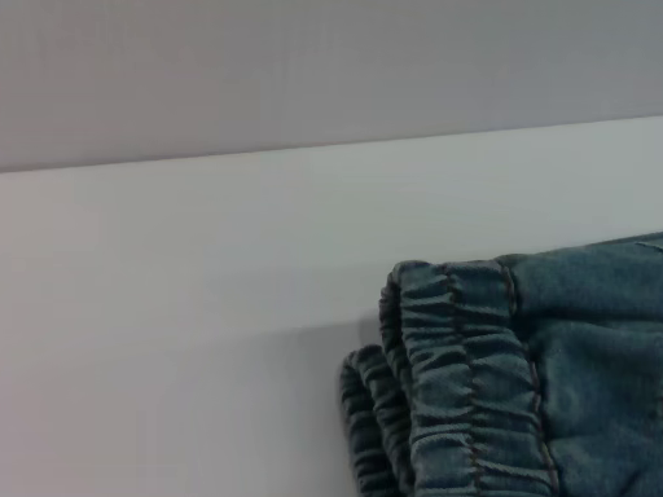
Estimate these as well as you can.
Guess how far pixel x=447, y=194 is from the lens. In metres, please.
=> About 0.366 metres.
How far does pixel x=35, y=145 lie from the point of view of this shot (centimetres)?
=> About 34.6 centimetres.
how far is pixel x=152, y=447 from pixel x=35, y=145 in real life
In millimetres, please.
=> About 152 millimetres.
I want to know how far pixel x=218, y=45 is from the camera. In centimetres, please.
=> About 33.0 centimetres.
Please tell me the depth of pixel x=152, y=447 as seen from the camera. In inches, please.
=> About 10.6 inches.
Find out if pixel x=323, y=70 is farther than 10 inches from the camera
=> Yep.
